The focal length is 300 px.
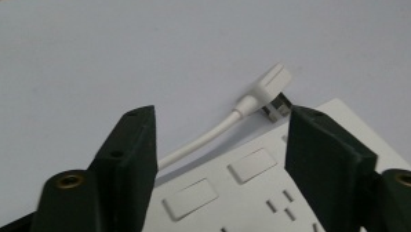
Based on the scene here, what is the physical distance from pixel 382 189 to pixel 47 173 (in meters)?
0.196

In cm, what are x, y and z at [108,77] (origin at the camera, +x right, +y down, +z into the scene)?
(-8.2, -3.2, 25.1)

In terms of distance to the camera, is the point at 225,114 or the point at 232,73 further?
the point at 232,73

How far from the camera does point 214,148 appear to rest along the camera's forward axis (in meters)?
0.219

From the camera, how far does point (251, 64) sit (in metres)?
0.272

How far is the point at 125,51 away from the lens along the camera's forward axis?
0.890 ft

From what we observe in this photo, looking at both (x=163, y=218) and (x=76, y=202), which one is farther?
(x=163, y=218)

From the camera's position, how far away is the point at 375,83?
26.9 cm

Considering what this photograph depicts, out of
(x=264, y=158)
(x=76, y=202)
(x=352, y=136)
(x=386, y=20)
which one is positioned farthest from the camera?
(x=386, y=20)

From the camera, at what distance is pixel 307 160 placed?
9.9cm

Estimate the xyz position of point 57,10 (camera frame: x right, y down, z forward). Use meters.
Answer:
(-0.147, -0.105, 0.299)

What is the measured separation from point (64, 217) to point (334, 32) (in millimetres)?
314

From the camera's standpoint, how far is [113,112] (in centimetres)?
23.1

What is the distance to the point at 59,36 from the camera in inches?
10.87

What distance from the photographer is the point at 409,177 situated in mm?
74

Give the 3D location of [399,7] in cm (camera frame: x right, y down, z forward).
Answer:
(22.3, -12.5, 34.9)

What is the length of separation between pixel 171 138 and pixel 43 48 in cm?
14.8

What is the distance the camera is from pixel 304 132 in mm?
102

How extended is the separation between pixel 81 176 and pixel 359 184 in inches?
2.83

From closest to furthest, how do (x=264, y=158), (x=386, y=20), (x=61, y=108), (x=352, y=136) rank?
(x=352, y=136)
(x=264, y=158)
(x=61, y=108)
(x=386, y=20)

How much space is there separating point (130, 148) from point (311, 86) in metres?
0.214

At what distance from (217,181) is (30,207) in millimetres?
118

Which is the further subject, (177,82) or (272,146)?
(177,82)
